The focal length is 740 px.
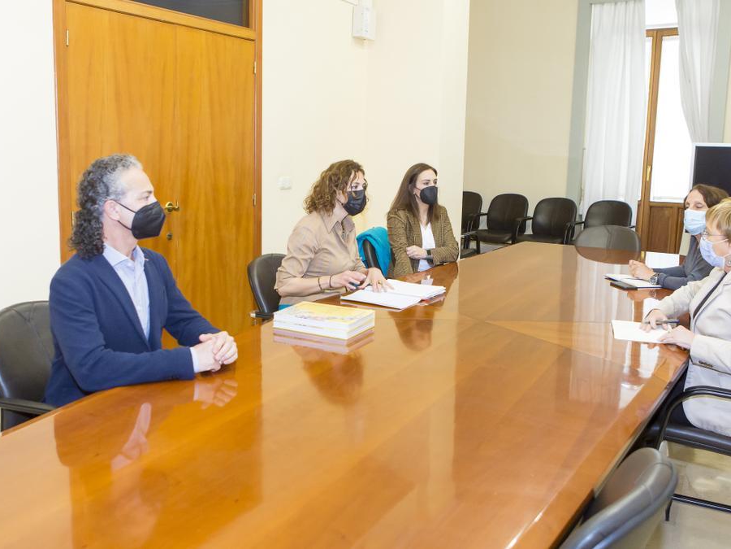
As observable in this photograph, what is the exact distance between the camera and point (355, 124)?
19.0 ft

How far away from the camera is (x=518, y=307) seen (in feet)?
9.98

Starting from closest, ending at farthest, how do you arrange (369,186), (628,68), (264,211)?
1. (264,211)
2. (369,186)
3. (628,68)

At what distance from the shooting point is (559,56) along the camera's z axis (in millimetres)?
7930

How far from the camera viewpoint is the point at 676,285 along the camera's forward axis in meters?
3.56

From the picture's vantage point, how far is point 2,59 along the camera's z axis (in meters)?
3.42

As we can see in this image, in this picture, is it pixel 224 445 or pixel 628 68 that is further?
pixel 628 68

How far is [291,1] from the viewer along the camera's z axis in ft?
16.4

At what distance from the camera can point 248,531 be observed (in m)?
1.26

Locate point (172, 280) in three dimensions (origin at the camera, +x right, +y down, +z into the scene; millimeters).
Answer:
(-652, 19, 2534)

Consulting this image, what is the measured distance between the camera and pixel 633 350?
248cm

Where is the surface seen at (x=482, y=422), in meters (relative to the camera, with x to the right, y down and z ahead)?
(0.28, 0.35, 1.78)

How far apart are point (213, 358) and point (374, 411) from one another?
523 millimetres

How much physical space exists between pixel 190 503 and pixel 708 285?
214cm

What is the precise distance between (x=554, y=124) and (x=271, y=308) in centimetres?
565

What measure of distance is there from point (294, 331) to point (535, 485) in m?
1.24

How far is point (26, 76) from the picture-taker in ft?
11.6

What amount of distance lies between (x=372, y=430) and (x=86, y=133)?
110 inches

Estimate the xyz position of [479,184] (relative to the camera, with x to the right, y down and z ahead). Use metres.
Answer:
(1.34, -1.06, 8.70)

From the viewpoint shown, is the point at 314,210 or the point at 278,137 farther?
the point at 278,137

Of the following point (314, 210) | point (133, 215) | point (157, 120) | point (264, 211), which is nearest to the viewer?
point (133, 215)

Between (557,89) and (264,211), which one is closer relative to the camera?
(264,211)

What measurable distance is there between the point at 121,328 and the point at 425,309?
124 cm
